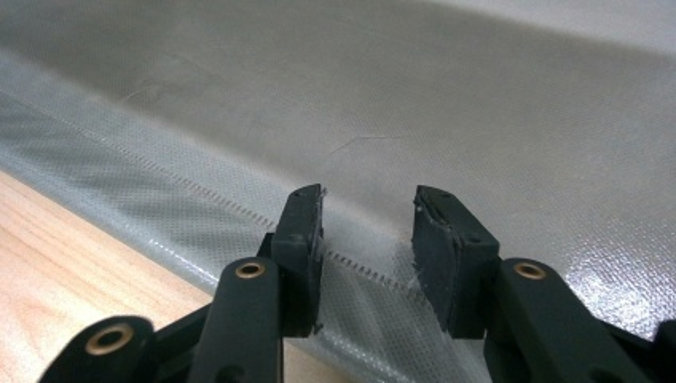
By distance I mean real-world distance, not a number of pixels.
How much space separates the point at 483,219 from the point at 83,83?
0.624ft

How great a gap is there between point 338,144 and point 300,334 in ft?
0.254

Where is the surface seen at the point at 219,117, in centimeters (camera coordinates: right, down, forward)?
(-5.1, -3.2, 14.9)

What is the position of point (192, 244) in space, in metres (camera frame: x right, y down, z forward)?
(-0.041, 0.015, 0.099)

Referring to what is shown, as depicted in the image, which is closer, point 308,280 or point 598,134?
point 308,280

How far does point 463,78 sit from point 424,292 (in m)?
0.112

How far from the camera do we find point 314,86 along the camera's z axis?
0.528 ft

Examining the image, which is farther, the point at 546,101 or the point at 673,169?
the point at 546,101

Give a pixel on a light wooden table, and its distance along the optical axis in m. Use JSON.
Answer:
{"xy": [72, 262], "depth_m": 0.116}

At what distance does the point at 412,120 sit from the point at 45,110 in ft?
0.549

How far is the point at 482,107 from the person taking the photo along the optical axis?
148mm

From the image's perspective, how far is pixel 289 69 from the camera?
168 millimetres

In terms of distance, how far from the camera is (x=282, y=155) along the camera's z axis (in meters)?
0.130

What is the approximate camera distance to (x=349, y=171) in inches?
4.84

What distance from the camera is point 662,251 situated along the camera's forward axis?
0.096 metres

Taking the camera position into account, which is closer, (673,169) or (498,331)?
(498,331)

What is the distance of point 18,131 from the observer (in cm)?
14.8

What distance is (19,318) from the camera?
107mm
